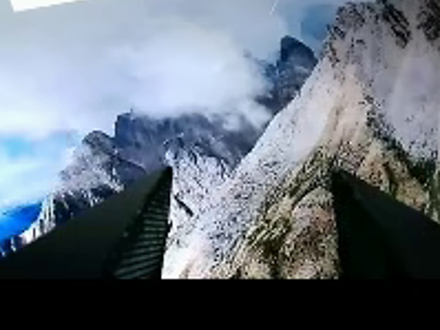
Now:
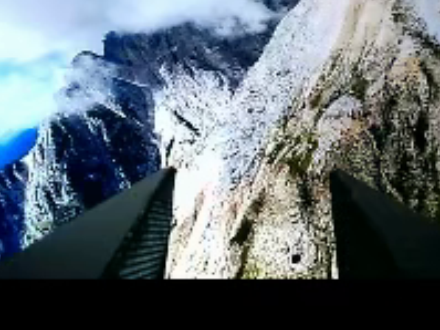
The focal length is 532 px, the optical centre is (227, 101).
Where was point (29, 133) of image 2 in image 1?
[32, 209]
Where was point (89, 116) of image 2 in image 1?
[92, 194]
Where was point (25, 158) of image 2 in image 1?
[24, 233]
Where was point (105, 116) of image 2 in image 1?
[107, 195]
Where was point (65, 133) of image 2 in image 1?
[67, 211]
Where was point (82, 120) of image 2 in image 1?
[86, 198]
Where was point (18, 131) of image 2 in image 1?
[22, 207]
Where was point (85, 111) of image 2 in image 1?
[89, 190]
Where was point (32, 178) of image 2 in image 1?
hidden
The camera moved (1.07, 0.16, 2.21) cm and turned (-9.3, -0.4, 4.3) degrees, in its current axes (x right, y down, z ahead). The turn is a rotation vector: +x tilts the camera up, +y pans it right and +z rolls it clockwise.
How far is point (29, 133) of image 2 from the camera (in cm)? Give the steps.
Same point in image 1: (32, 209)
Lens distortion: small
Corrected for the turn = (32, 209) rotated by (9.3, 0.4, -4.3) degrees = (46, 135)
Shift in x = 46 - 29 = 17 px
Pixels from centre = 46 - 227 = -181 px
Depth = (focal length * move right - pixels from centre * move ahead) / shift = (532 * 1.07 - (-181) * 2.21) / 17 = (569.24 - (-400.01)) / 17 = 969.25 / 17 = 57.0 cm
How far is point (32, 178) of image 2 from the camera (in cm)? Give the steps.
Same point in image 1: hidden, so can't triangulate
Depth by eye: about 55.5 cm
